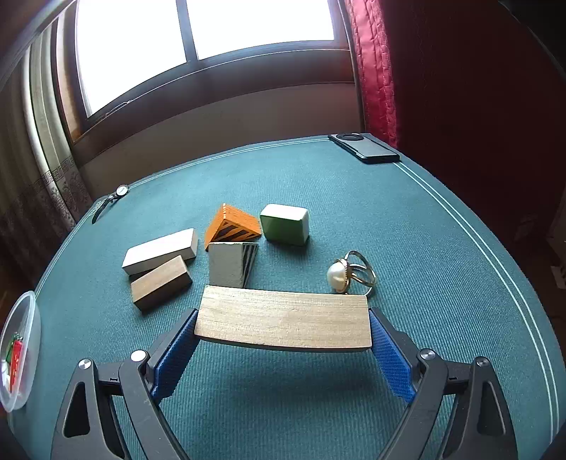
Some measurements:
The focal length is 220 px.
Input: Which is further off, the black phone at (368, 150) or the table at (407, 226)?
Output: Depth comparison of the black phone at (368, 150) and the table at (407, 226): the farther is the black phone.
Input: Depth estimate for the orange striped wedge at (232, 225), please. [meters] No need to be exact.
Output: In camera coordinates, the orange striped wedge at (232, 225) has a depth of 0.20 meters.
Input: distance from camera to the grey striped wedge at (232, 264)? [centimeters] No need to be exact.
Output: The depth of the grey striped wedge at (232, 264) is 17 centimeters.
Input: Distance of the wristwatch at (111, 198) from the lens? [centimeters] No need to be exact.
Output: In this image, the depth of the wristwatch at (111, 198) is roughly 37 centimeters.
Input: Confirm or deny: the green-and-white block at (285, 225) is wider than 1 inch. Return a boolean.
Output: true
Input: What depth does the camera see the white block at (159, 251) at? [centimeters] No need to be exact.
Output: The range from the camera to the white block at (159, 251) is 20 centimeters.
